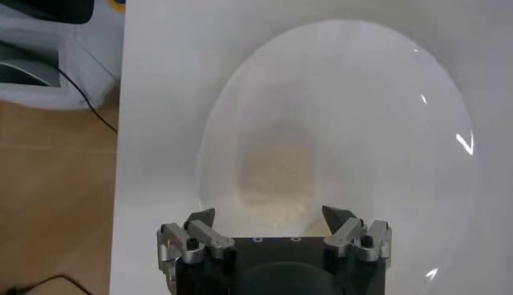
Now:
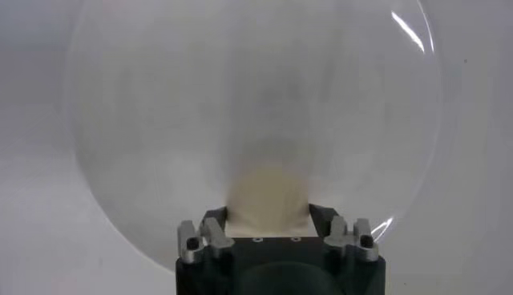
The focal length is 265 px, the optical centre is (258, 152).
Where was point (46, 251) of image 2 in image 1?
[152, 278]
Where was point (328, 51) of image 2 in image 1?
[387, 127]
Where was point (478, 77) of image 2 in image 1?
[501, 151]
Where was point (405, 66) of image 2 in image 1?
[447, 142]
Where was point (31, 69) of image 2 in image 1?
[166, 130]
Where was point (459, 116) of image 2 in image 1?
[487, 181]
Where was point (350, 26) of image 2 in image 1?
[405, 110]
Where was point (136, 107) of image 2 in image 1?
[243, 163]
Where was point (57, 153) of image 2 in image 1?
[174, 196]
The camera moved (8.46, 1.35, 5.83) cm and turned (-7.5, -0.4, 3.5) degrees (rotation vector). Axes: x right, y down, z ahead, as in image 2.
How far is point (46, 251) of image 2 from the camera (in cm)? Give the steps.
In image 1: (152, 278)
Lens distortion: small
Corrected for the turn = (152, 278) rotated by (7.5, 0.4, -3.5) degrees = (166, 243)
Parallax in x = 166 − 46 = 120 px
Pixels from centre = 166 − 258 = -92 px
Depth = (focal length × move right − pixels from centre × move ahead) / parallax = (265 × 8.46 − (-92) × 5.83) / 120 = (2241.9 − (-536.36)) / 120 = 2778.26 / 120 = 23.2 cm
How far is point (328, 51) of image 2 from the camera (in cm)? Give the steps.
In image 1: (387, 127)
Lens distortion: small
Corrected for the turn = (387, 127) rotated by (7.5, 0.4, -3.5) degrees = (389, 83)
Parallax in x = 389 − 328 = 61 px
Pixels from centre = 389 − 258 = 131 px
Depth = (focal length × move right − pixels from centre × move ahead) / parallax = (265 × 8.46 − 131 × 5.83) / 61 = (2241.9 − 763.73) / 61 = 1478.17 / 61 = 24.2 cm
